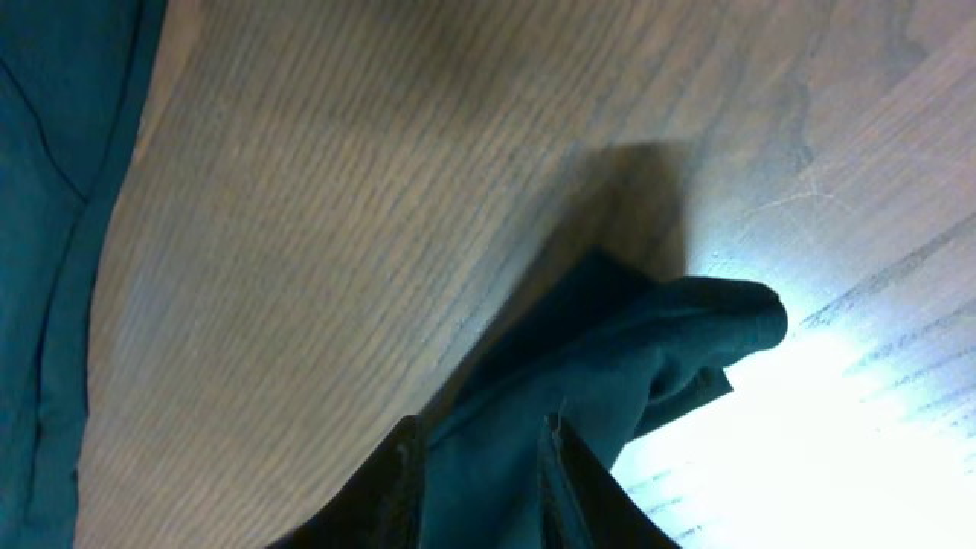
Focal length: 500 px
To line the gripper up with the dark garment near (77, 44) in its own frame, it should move 0.143 meters left and 0.072 meters up.
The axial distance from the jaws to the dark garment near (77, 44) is 0.116 meters.
